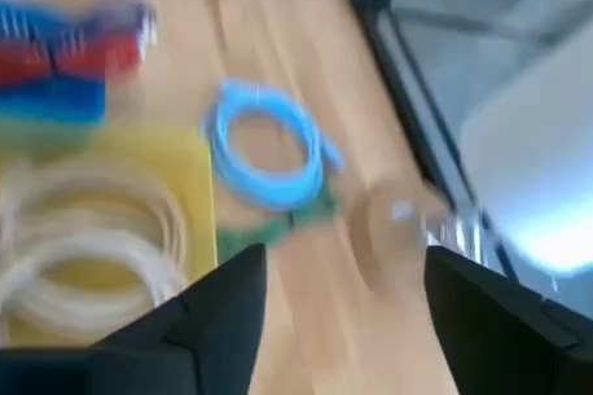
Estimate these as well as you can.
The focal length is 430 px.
Along the gripper's pointing direction, the blue basket near (62, 97) lies ahead of the fingertips by twenty-three centimetres.
Seen from the wrist camera, the blue basket near (62, 97) is offset from the fingertips by twenty centimetres to the left.
